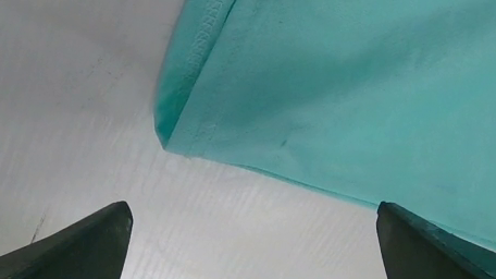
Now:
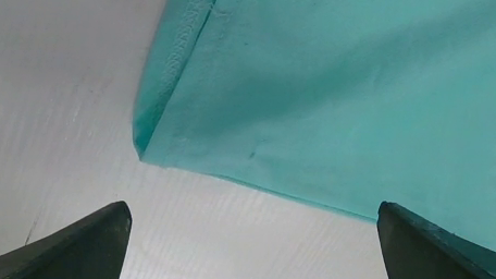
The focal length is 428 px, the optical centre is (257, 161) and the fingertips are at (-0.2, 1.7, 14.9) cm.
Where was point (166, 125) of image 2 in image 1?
[192, 110]
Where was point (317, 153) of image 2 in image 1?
[350, 142]
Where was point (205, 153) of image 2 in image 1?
[233, 141]
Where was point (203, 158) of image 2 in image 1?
[231, 147]
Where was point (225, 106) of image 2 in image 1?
[256, 90]
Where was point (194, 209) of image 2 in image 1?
[215, 204]
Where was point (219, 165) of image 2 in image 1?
[247, 155]
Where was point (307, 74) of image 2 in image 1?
[343, 56]
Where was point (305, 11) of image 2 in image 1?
out of view
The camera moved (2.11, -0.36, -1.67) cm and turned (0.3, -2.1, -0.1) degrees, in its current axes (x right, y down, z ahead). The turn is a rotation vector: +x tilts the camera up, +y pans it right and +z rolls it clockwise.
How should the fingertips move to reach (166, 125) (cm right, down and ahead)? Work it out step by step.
In image 1: (192, 110)
Lens distortion: small
Without the rotation = (192, 110) rotated by (-0.3, 2.1, 0.1) degrees = (208, 112)
Disparity in x = 208 - 166 = 42 px
Pixels from centre = 208 - 257 = -49 px
Depth = (focal length * move right - pixels from centre * move ahead) / disparity = (428 * 2.11 - (-49) * (-1.67)) / 42 = (903.08 - 81.83) / 42 = 821.25 / 42 = 19.6 cm
Right of the camera = (x - centre x) * depth / focal length = (166 - 257) * 19.6 / 428 = -4.2 cm
Down from the camera = (y - centre y) * depth / focal length = (125 - 161) * 19.6 / 428 = -1.6 cm
Offset = (right, down, depth) - fingertips = (-4.2, -1.6, 19.6) - (-0.2, 1.7, 14.9) = (-4.0, -3.3, 4.7) cm
If I closed now, would that point be between the fingertips? no
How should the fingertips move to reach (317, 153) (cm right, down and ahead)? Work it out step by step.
In image 1: (350, 142)
Lens distortion: small
Without the rotation = (350, 142) rotated by (-0.3, 2.1, 0.1) degrees = (367, 144)
Disparity in x = 367 - 317 = 50 px
Pixels from centre = 367 - 257 = 110 px
Depth = (focal length * move right - pixels from centre * move ahead) / disparity = (428 * 2.11 - 110 * (-1.67)) / 50 = (903.08 - (-183.7)) / 50 = 1086.78 / 50 = 21.7 cm
Right of the camera = (x - centre x) * depth / focal length = (317 - 257) * 21.7 / 428 = 3.0 cm
Down from the camera = (y - centre y) * depth / focal length = (153 - 161) * 21.7 / 428 = -0.4 cm
Offset = (right, down, depth) - fingertips = (3.0, -0.4, 21.7) - (-0.2, 1.7, 14.9) = (3.2, -2.1, 6.8) cm
If I closed now, would that point be between the fingertips? no
